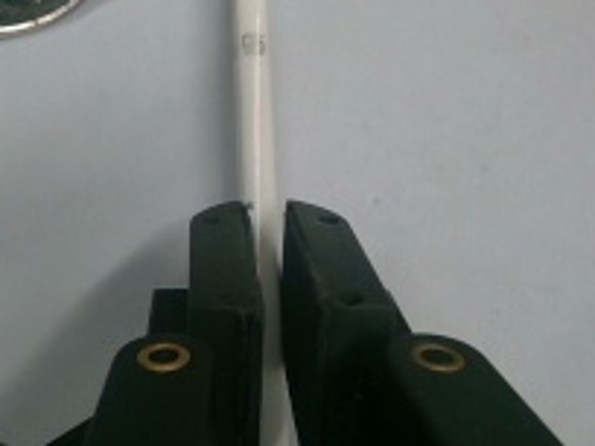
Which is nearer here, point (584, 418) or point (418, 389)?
point (418, 389)

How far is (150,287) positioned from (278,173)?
3.3 centimetres

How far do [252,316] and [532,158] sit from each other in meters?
0.094

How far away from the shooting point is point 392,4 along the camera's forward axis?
0.515 feet

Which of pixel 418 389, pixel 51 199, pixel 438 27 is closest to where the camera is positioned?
pixel 418 389

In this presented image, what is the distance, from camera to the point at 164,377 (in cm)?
6.6

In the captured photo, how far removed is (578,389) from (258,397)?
0.075 metres

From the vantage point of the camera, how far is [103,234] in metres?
0.114

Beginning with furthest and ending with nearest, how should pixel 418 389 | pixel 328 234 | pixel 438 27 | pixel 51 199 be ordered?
pixel 438 27 → pixel 51 199 → pixel 328 234 → pixel 418 389

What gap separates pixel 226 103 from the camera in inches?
5.22

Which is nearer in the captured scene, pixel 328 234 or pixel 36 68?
pixel 328 234

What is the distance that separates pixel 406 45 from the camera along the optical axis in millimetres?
153

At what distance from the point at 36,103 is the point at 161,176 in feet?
0.098

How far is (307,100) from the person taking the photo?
139 mm

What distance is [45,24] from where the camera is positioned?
12.9 centimetres

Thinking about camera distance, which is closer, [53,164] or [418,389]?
[418,389]

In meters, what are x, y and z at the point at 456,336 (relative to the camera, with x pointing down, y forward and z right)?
(0.021, 0.124, 0.029)

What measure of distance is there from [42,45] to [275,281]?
0.074 m

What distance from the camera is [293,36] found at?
0.145 m

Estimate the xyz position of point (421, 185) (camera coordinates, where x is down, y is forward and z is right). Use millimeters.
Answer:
(-8, 137, 25)

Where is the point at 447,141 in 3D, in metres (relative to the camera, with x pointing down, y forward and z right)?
(-0.018, 0.143, 0.032)

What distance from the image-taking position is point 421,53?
15.3 centimetres

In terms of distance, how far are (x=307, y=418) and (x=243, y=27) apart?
89 millimetres
